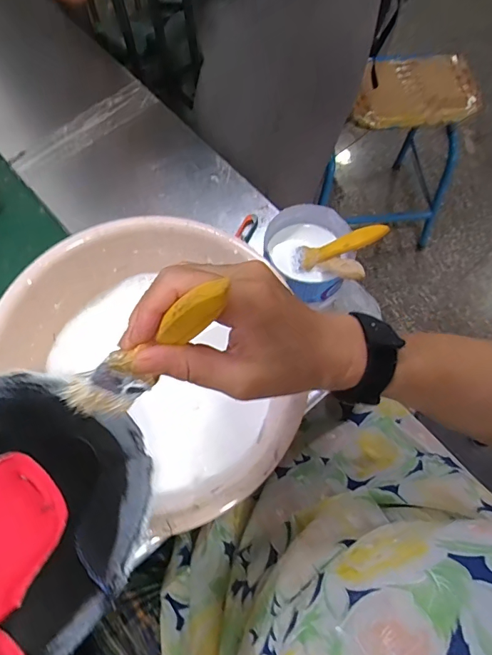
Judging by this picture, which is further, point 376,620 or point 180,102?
point 180,102

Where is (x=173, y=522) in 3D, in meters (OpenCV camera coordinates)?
(-0.061, 0.164, 0.363)

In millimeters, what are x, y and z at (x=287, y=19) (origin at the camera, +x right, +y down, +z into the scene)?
(51, -379, 533)

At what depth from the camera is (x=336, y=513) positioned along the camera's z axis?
0.429 meters

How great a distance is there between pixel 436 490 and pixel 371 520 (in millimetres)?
102

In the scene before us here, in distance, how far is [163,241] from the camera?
477mm

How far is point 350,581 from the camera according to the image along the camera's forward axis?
0.281 meters

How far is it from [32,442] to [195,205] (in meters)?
0.415

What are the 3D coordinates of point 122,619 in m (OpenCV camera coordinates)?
(-0.147, 0.347, 0.514)

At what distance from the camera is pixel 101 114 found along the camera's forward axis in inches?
26.58

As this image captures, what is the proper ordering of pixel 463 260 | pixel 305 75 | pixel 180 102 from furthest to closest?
1. pixel 463 260
2. pixel 180 102
3. pixel 305 75

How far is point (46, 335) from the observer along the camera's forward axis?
486mm

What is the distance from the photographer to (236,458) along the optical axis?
465mm

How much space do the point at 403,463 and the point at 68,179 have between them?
61.0 centimetres

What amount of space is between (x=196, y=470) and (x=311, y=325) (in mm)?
274

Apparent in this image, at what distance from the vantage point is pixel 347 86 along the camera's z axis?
59.9 centimetres

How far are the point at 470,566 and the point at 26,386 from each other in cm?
30.0

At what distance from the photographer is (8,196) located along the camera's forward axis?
0.664 meters

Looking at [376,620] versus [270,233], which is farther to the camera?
[270,233]

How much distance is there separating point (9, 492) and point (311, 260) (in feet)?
1.223

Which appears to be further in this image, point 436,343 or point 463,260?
point 463,260

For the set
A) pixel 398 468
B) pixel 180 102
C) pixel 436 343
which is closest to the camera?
pixel 436 343

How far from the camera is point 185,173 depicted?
0.638 m
